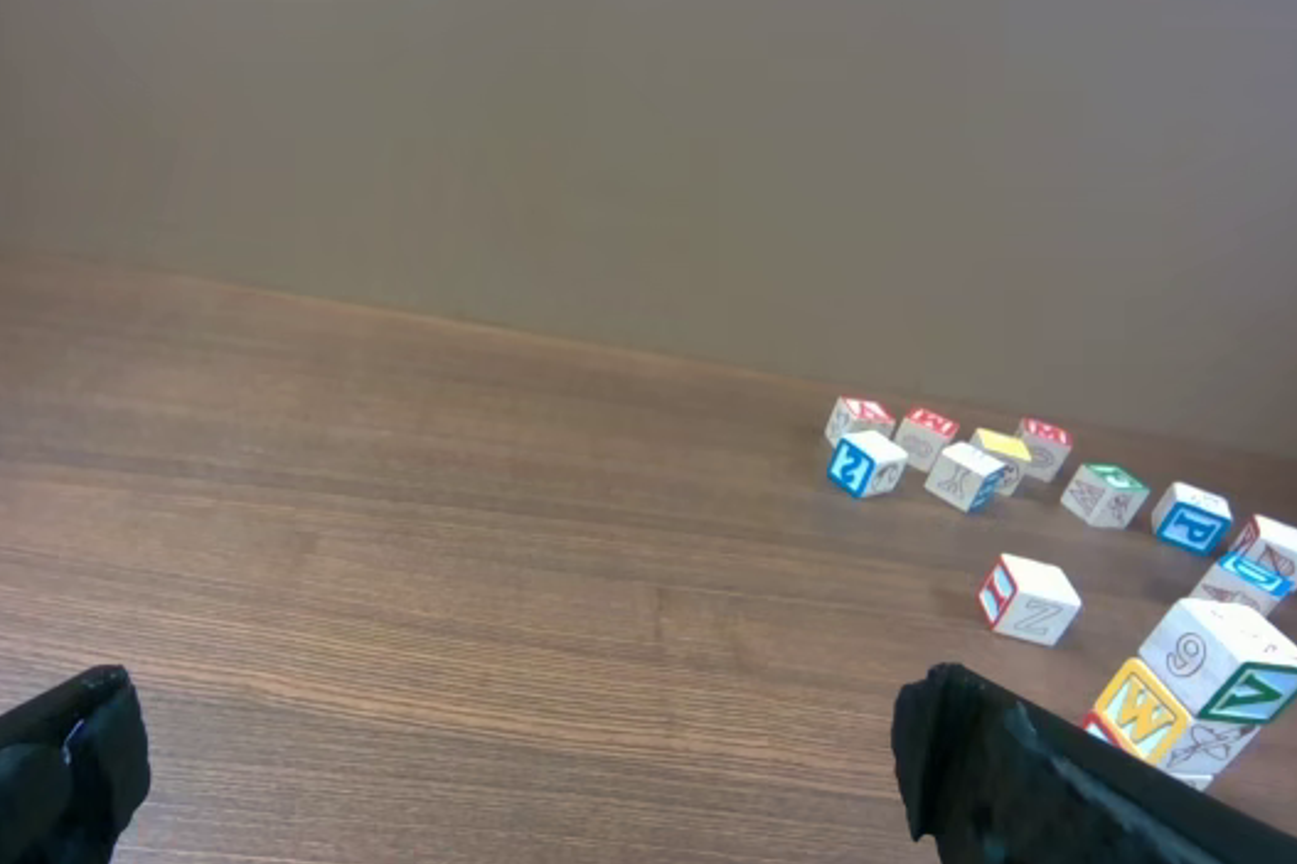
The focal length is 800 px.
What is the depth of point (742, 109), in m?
0.547
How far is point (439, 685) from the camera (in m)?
0.314
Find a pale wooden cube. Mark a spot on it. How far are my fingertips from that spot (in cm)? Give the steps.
Where the fingertips would meet: at (526, 708), depth ~ 9.5 cm
Pale wooden cube: at (1032, 604), depth ~ 38.7 cm
Ahead = object depth - fingertip depth = 38.7 - 9.5 = 29.2 cm
Right of the fingertips ~ 24.4 cm
Down from the fingertips ~ 5.4 cm
Straight-line distance = sqrt(ahead**2 + right**2 + down**2) = sqrt(29.2**2 + 24.4**2 + 5.4**2) = 38.4 cm
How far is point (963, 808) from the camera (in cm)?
8.5
